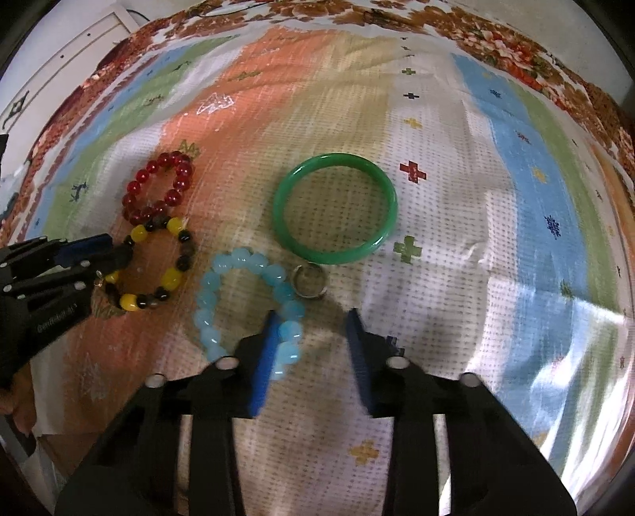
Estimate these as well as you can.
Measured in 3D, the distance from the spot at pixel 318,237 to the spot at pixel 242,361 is 81 mm.
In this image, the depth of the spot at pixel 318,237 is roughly 137 mm.
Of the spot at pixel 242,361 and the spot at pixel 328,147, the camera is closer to the spot at pixel 242,361.
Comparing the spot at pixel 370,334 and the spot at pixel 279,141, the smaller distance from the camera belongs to the spot at pixel 370,334.
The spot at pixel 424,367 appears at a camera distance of 110 mm.
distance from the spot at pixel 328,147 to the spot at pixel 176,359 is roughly 171 mm
